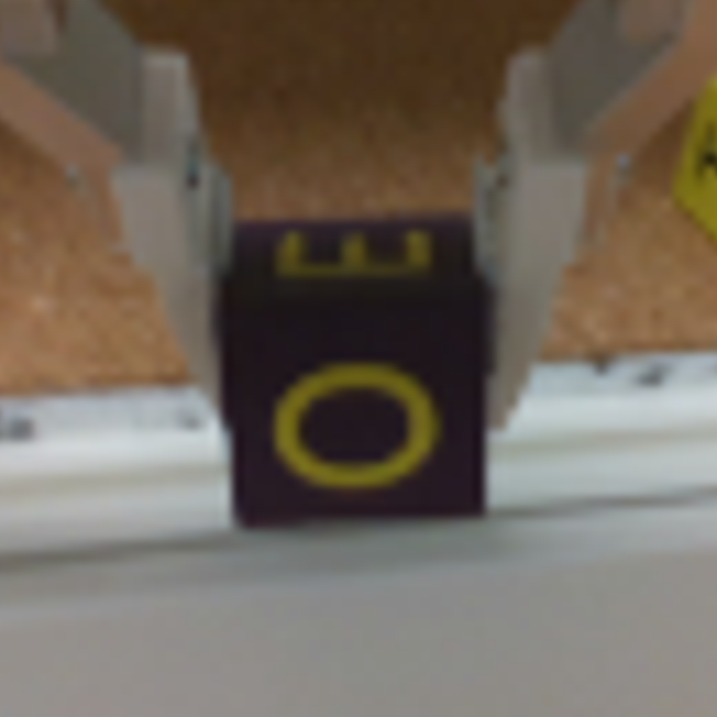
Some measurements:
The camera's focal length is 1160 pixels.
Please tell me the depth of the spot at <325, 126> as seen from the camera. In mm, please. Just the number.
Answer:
325
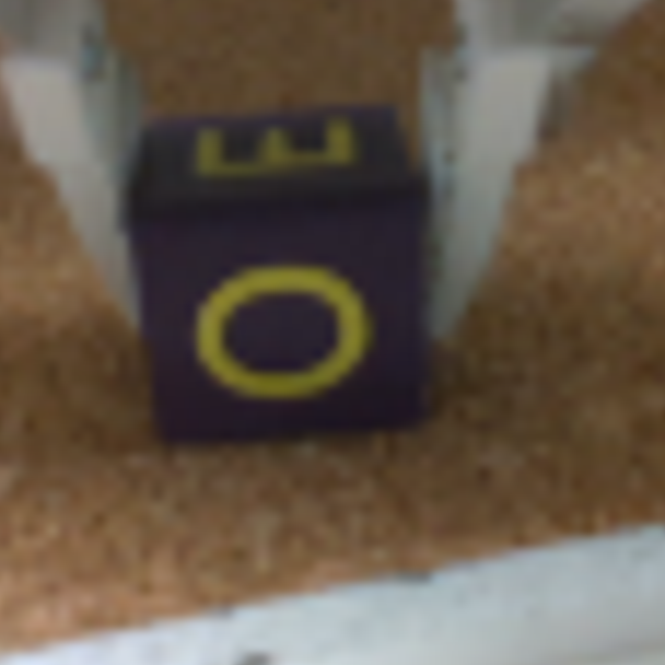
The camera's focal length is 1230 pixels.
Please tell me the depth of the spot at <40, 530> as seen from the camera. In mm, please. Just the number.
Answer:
150
